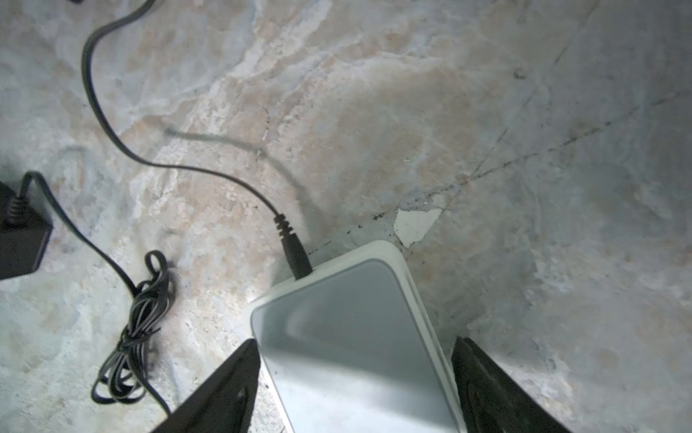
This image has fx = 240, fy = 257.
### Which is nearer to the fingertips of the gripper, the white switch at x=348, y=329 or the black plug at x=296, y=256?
The white switch

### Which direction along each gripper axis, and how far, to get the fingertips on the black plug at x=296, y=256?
Left by 2.6 cm, then up by 2.1 cm, then forward by 2.9 cm

